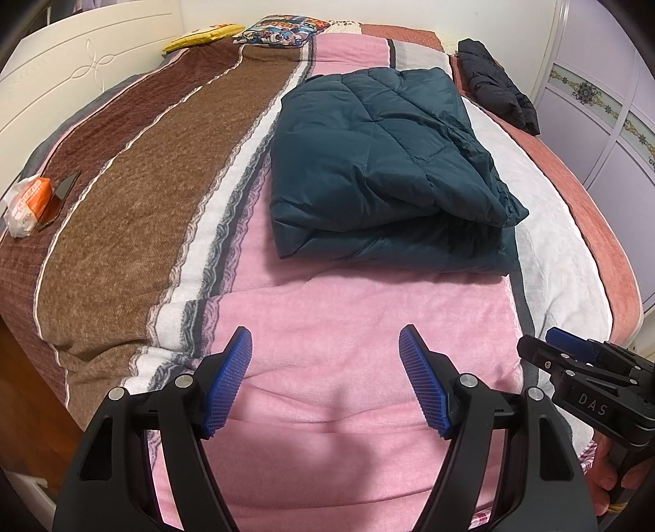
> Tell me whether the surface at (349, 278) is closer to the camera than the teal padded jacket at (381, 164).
no
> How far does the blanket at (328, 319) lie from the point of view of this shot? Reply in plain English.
About 22.9 centimetres from the camera.
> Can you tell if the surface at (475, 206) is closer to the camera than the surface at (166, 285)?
yes
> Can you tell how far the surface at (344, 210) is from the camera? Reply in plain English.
Somewhere near 19.3 centimetres.
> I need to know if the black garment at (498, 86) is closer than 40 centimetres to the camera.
no
